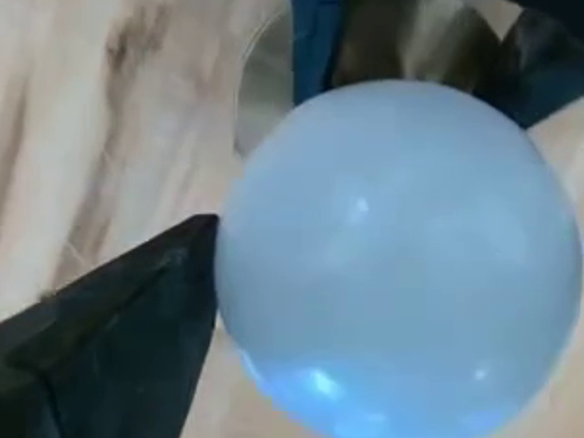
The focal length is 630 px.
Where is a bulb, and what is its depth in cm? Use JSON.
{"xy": [401, 257], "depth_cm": 9.6}
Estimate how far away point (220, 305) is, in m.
0.106
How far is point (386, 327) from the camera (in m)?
0.095
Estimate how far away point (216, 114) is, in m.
0.229
